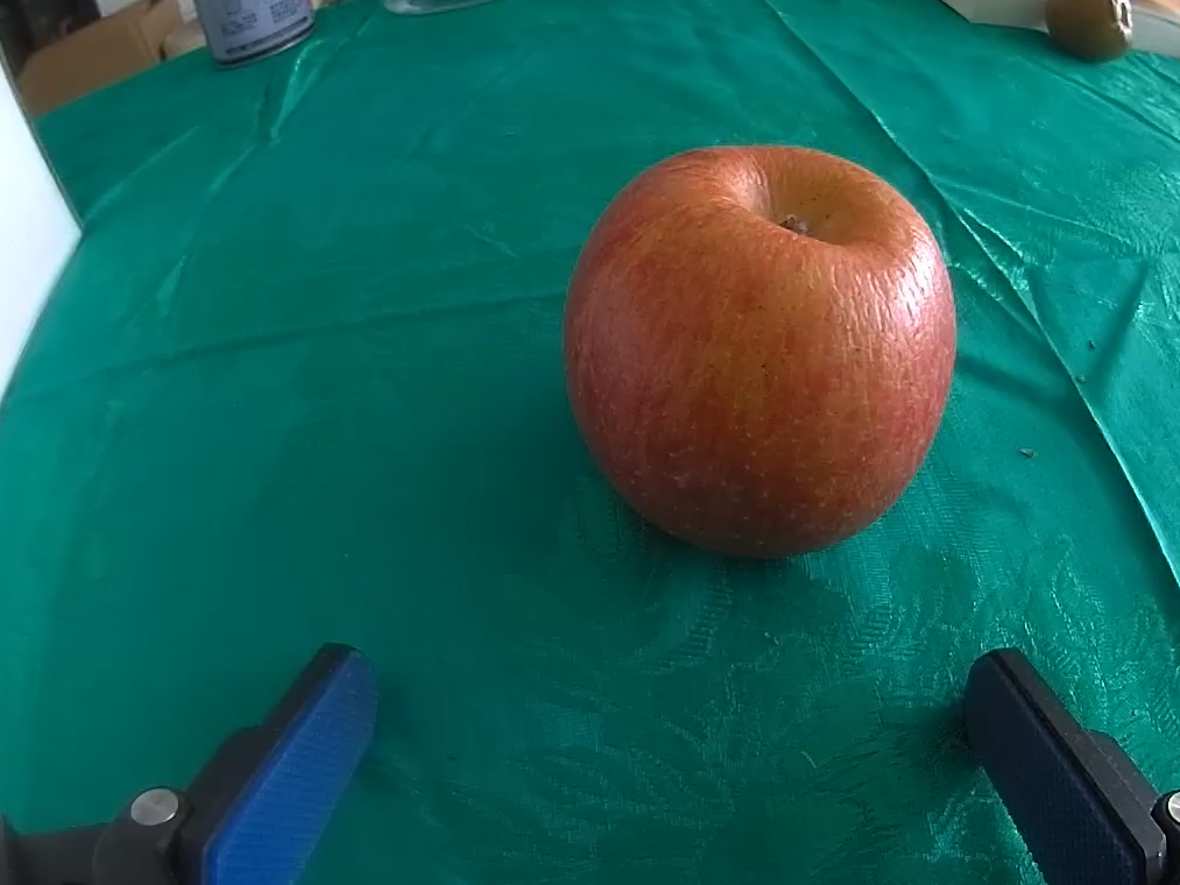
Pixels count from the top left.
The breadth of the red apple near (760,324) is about 58 millimeters.
